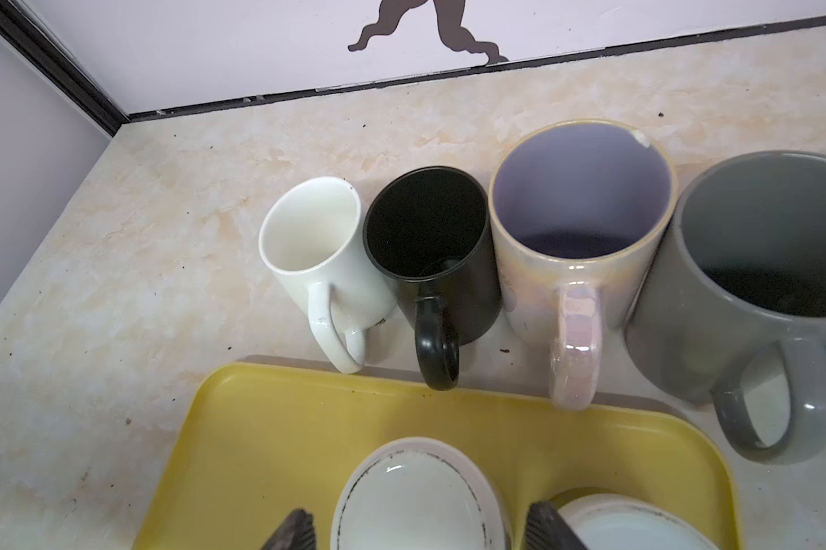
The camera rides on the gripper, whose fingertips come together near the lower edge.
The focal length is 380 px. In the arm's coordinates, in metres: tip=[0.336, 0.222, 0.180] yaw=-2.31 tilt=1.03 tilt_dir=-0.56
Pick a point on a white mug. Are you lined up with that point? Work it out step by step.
White mug: at (311, 229)
Where the gripper would land if lowered vertically: (469, 535)
Offset right in the picture ≈ -0.112 m
Offset up in the picture ≈ 0.201 m
Picture right, in the arm's axes = (cos(yaw), sin(yaw)) = (cos(-2.31), sin(-2.31)) = (-0.674, -0.739)
Picture up, in the arm's axes = (-sin(yaw), cos(yaw)) = (0.739, -0.674)
Move = offset right · picture right + offset up · picture up = -0.112 · (-0.674, -0.739) + 0.201 · (0.739, -0.674) = (0.224, -0.053) m
Target = tip + move = (0.336, 0.222) + (0.224, -0.053) = (0.560, 0.169) m
Length of the move = √(0.224² + (-0.053)²) = 0.230 m
Lined up (within 0.02 m)? 0.230 ≥ 0.02, so no
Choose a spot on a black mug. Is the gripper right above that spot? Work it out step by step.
Black mug: at (428, 243)
Where the gripper would land if lowered vertically: (469, 535)
Offset right in the picture ≈ -0.023 m
Offset up in the picture ≈ 0.185 m
Picture right, in the arm's axes = (cos(yaw), sin(yaw)) = (cos(-2.31), sin(-2.31)) = (-0.674, -0.739)
Picture up, in the arm's axes = (-sin(yaw), cos(yaw)) = (0.739, -0.674)
Move = offset right · picture right + offset up · picture up = -0.023 · (-0.674, -0.739) + 0.185 · (0.739, -0.674) = (0.152, -0.108) m
Target = tip + move = (0.336, 0.222) + (0.152, -0.108) = (0.488, 0.114) m
Length of the move = √(0.152² + (-0.108)²) = 0.186 m
Lined up (within 0.02 m)? 0.186 ≥ 0.02, so no
